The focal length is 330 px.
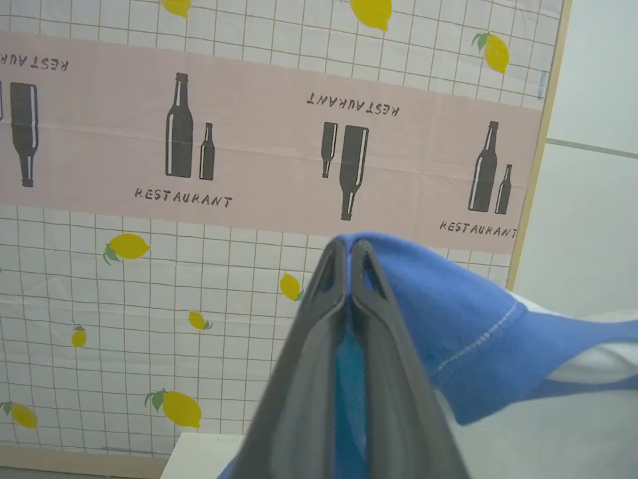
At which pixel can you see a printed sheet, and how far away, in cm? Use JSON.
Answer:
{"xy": [114, 133], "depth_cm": 58.6}

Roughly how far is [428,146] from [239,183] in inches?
14.60

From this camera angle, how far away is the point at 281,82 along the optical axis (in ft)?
1.903

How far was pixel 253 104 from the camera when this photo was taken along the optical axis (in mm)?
587

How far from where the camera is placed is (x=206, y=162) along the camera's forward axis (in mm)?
606

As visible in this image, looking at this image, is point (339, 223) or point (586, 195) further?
point (586, 195)

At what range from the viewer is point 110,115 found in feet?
1.896

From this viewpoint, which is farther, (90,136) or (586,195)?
(586,195)

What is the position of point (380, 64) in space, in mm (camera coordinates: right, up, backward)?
(112, 323, -581)

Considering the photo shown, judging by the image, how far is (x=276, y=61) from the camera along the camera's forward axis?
57.1cm

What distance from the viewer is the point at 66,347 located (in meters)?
0.676

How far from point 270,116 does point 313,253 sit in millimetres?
272

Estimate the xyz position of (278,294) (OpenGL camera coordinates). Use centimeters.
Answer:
(-8.2, -11.0, -67.2)

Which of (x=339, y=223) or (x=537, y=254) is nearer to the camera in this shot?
(x=339, y=223)

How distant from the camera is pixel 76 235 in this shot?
2.049 feet

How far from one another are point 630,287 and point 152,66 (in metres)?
1.326

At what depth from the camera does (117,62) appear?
557mm

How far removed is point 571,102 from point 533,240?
14.49 inches
